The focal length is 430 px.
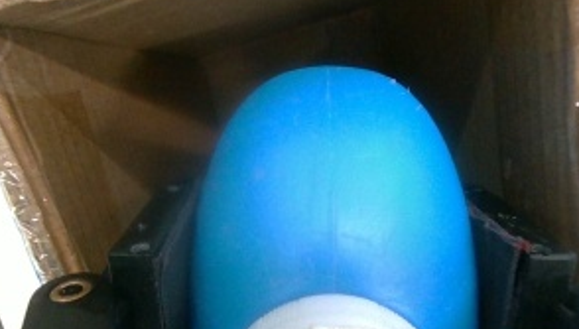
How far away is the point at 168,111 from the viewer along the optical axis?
156 mm

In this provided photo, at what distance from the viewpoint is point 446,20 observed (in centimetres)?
12.7

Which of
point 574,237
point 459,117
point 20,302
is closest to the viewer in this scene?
point 574,237

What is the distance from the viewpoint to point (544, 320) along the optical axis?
72 mm

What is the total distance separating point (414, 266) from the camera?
0.072m

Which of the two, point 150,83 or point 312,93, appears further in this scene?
point 150,83

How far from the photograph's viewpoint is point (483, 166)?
10.1 cm

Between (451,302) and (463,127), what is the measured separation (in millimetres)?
65

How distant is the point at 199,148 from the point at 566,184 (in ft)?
0.457

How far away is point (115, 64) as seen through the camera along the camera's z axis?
0.390 feet

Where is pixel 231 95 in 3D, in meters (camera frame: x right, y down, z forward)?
(-0.031, -0.037, 0.229)

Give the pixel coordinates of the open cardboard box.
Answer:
(156, 2)

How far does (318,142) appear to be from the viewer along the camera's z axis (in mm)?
78

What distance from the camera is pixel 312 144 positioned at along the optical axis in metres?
0.078

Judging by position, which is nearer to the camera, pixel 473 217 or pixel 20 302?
pixel 473 217

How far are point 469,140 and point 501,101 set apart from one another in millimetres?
15

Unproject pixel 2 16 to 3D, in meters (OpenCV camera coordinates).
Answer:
(-0.047, -0.024, 0.069)
